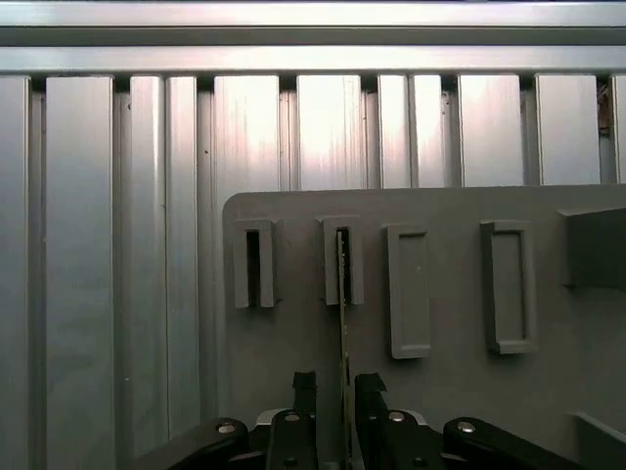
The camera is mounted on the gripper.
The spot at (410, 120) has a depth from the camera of 19.1 centimeters.
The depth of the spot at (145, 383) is 18.0 centimeters.
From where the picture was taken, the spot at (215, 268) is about 18.4 centimeters away.
